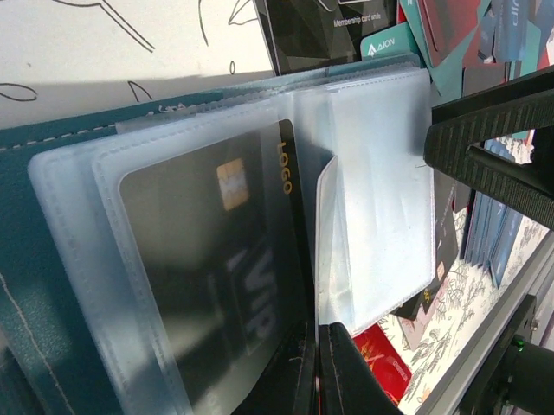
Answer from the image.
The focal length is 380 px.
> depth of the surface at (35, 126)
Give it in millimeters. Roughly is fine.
75
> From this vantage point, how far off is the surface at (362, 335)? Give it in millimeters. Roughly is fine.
170
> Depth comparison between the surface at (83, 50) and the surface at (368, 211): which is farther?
surface at (368, 211)
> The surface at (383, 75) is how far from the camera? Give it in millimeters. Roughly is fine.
127
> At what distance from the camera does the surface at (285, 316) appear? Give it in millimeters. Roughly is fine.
113
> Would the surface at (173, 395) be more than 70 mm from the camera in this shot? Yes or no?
yes
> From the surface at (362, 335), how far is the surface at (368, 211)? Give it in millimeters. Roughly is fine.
69
